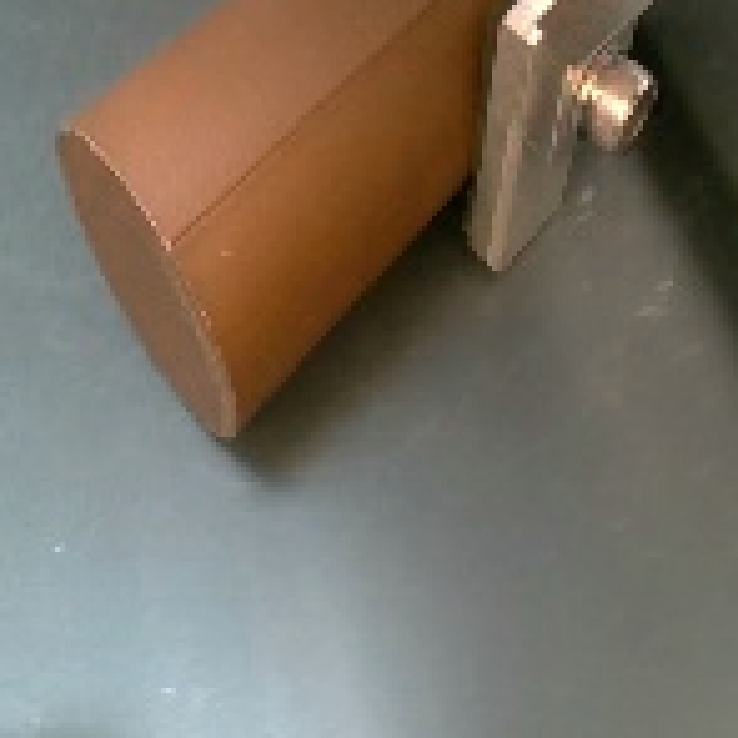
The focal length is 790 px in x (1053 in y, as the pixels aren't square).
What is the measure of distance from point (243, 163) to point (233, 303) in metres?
0.015

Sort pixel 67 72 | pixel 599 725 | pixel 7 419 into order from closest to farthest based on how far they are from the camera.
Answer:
1. pixel 599 725
2. pixel 7 419
3. pixel 67 72

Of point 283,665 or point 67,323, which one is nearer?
point 283,665

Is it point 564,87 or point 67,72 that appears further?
point 67,72

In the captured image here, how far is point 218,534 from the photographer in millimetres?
119

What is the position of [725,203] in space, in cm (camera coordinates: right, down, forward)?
(6.4, -2.2, 13.9)

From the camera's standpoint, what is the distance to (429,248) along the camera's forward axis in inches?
5.56

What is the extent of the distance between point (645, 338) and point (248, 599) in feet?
0.236

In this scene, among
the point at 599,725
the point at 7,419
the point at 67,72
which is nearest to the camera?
the point at 599,725

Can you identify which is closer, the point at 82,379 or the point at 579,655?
the point at 579,655

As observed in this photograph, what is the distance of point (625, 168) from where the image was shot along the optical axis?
0.488ft

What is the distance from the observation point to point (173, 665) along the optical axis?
11.1 cm

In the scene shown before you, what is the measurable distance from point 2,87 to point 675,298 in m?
0.137

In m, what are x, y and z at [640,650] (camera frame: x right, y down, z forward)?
(0.037, 0.029, 0.111)

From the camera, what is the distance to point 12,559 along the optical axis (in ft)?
0.387

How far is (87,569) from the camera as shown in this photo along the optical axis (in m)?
0.117

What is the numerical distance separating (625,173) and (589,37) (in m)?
0.036

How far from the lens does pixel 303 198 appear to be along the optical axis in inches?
4.33

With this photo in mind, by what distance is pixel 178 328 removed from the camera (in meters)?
0.114

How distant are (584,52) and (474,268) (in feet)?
0.113

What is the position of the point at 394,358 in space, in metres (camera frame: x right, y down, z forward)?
(0.004, -0.001, 0.132)

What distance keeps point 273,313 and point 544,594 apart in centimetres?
4.9

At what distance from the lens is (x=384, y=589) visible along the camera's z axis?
0.115 meters
